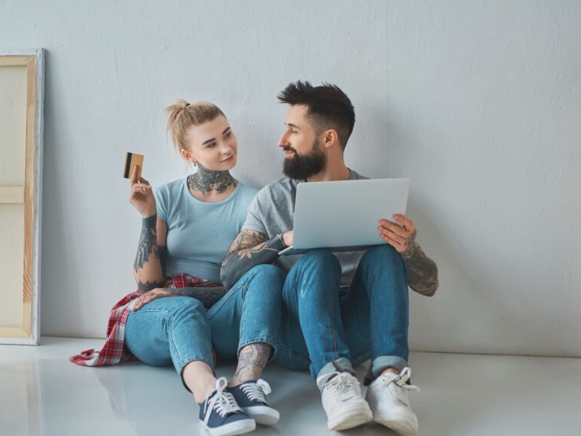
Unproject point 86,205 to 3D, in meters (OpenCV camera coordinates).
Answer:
(-0.78, -0.05, 2.80)

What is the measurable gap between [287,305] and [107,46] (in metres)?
1.24

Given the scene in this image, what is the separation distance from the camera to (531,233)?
2578mm

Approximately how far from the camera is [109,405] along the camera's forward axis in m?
2.10

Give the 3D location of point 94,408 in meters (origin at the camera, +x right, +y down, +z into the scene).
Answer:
(-0.55, 0.54, 2.07)

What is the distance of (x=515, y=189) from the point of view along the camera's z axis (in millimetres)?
2571

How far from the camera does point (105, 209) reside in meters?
2.80

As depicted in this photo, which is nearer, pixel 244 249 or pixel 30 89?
pixel 244 249

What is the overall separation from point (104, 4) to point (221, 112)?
632mm

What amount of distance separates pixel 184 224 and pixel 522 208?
3.81 ft

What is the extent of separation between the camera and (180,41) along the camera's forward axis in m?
2.70

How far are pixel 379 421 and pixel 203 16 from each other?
1.57 meters

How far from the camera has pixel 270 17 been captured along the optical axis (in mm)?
2629

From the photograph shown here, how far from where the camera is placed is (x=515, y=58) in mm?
2520

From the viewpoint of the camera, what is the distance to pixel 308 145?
242 centimetres

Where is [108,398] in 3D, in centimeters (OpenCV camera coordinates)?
(-53, 53, 216)

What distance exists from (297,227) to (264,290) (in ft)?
0.72

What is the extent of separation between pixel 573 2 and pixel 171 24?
136 cm

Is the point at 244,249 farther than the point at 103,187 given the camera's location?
No

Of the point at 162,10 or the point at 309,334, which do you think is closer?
the point at 309,334

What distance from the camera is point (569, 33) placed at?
249 cm
